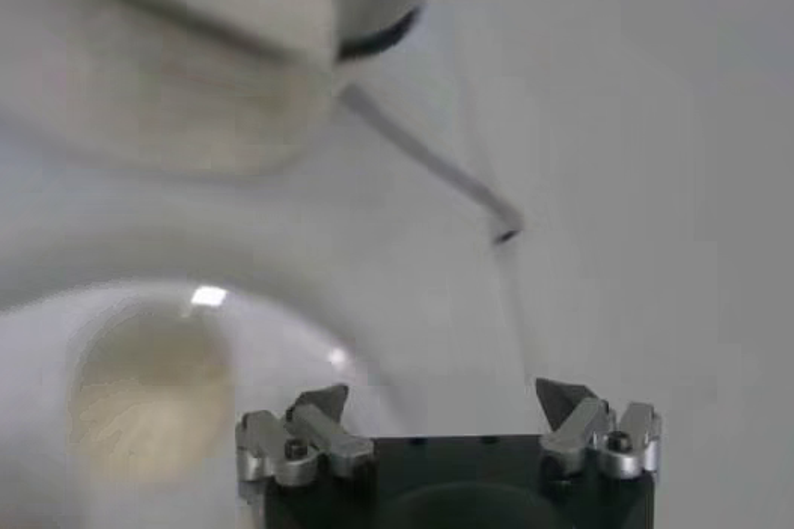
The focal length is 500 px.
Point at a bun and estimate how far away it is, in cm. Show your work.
Position in the image: (149, 395)
Edge pixels: (150, 303), (150, 483)
Size in pixels = 483 − 303 = 180 px
Actual size ≈ 10.1 cm
Depth = focal length × actual size / size in pixels = 500 × 10.1 / 180 = 28.1 cm
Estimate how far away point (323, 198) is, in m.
0.44
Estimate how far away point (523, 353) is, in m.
0.53
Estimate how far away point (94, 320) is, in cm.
27.0
